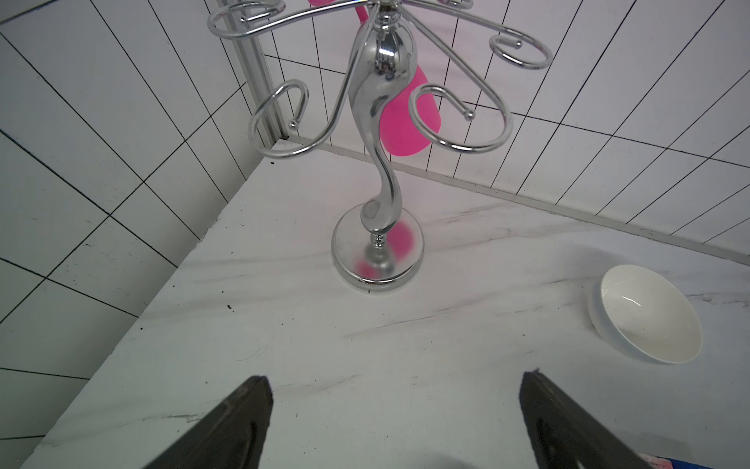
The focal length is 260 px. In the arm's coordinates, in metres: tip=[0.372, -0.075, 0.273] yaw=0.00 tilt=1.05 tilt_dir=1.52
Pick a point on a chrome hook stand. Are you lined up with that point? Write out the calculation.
Chrome hook stand: at (377, 121)
Going straight down, the gripper lands at: (367, 408)
Offset right in the picture ≈ -0.004 m
Offset up in the picture ≈ 0.199 m
Picture right, in the arm's axes = (cos(yaw), sin(yaw)) = (cos(0.00), sin(0.00)) = (1.000, 0.000)
Picture up, in the arm's axes = (-sin(yaw), cos(yaw)) = (0.000, 1.000)
Move = offset right × picture right + offset up × picture up = -0.004 × (1.000, 0.000) + 0.199 × (0.000, 1.000) = (-0.004, 0.199) m
Goal = tip + move = (0.372, -0.075) + (-0.004, 0.199) = (0.368, 0.124) m
Distance to move = √((-0.004)² + 0.199²) = 0.199 m
Lined up (within 0.02 m)? 0.199 ≥ 0.02, so no
